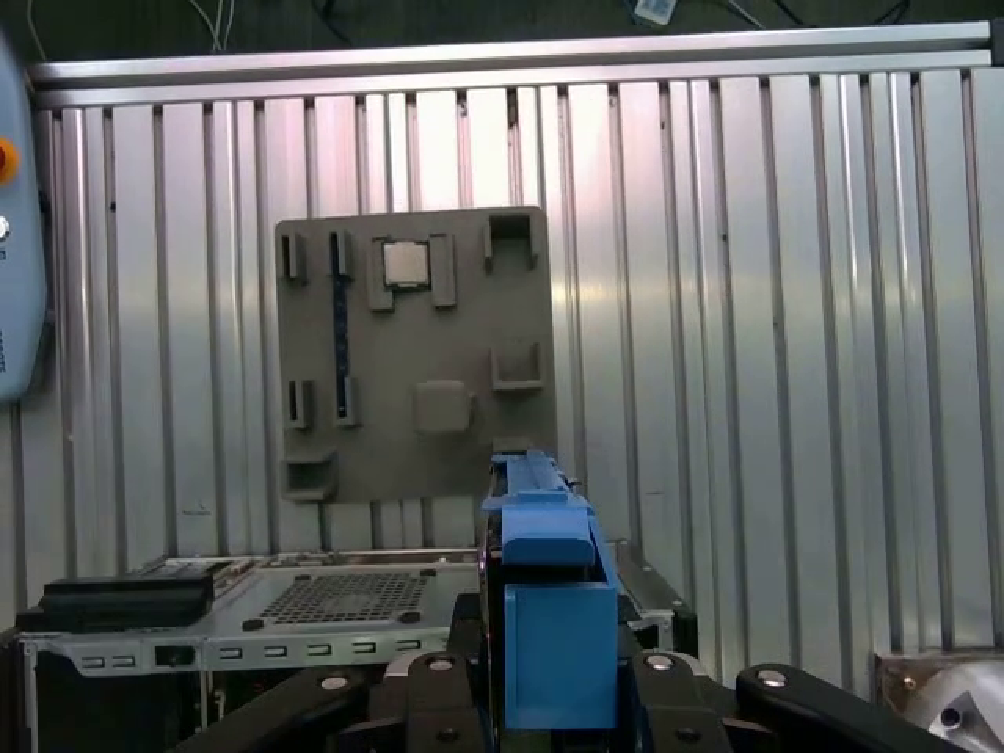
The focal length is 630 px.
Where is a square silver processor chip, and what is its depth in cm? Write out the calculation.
Position in the image: (405, 258)
Opposite edges: (406, 242), (406, 287)
Apparent span = 287 - 242 = 45 px
Physical span ≈ 3.4 cm
Depth = focal length * physical span / apparent span = 630 * 3.4 / 45 = 47.6 cm
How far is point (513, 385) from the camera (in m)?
0.435
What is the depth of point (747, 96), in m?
0.488
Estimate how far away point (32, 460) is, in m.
0.481
